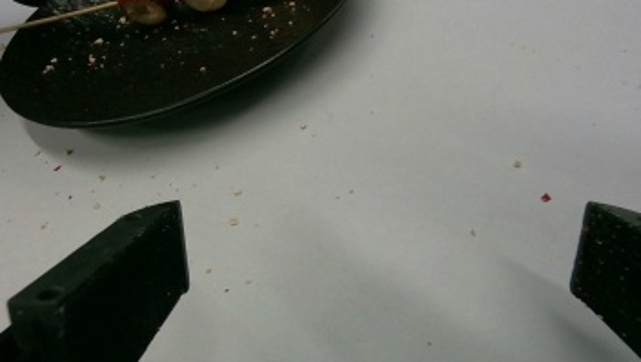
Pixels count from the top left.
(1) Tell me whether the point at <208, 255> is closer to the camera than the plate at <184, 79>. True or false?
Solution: true
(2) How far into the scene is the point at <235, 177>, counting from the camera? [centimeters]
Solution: roughly 16.2 cm
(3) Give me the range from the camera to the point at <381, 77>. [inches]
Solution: roughly 7.0 in
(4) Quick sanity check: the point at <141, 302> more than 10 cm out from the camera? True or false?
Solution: false
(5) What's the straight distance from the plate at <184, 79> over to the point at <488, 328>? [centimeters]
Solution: roughly 16.4 cm
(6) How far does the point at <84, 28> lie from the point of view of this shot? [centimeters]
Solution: roughly 25.1 cm
